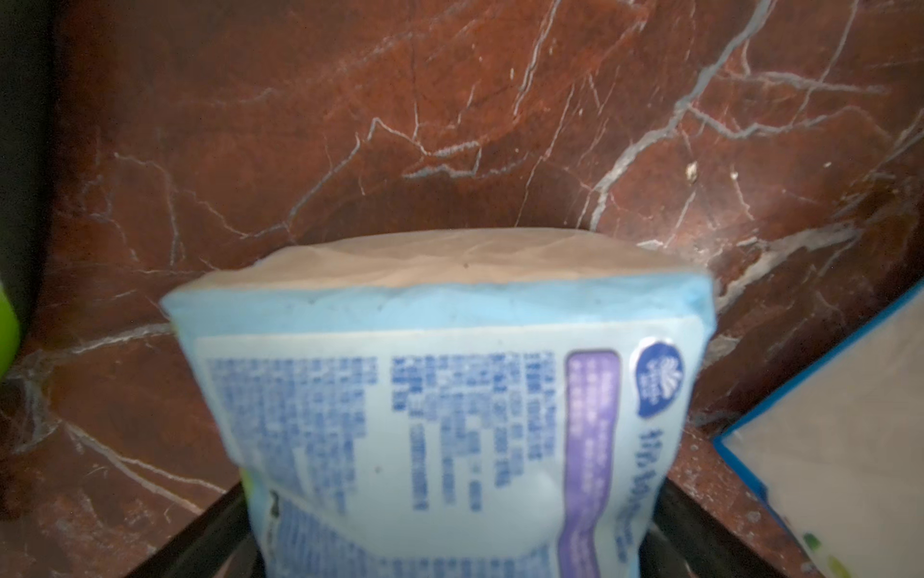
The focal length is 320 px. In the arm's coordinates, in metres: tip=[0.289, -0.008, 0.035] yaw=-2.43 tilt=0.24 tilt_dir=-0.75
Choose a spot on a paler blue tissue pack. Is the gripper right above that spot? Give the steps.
Paler blue tissue pack: at (447, 384)
Spot straight below the gripper: (462, 415)
Error right in the image ≈ -0.001 m
Error up in the image ≈ 0.045 m
Image right, in the arm's axes = (cos(yaw), sin(yaw)) = (cos(-2.43), sin(-2.43)) = (-0.757, -0.653)
Image up, in the arm's axes = (-sin(yaw), cos(yaw)) = (0.653, -0.757)
Move = error right × image right + error up × image up = -0.001 × (-0.757, -0.653) + 0.045 × (0.653, -0.757) = (0.030, -0.033) m
Goal = tip + move = (0.289, -0.008) + (0.030, -0.033) = (0.319, -0.041) m
Length of the move = √(0.030² + (-0.033)²) = 0.045 m
Lined up (within 0.02 m)? 0.045 ≥ 0.02, so no
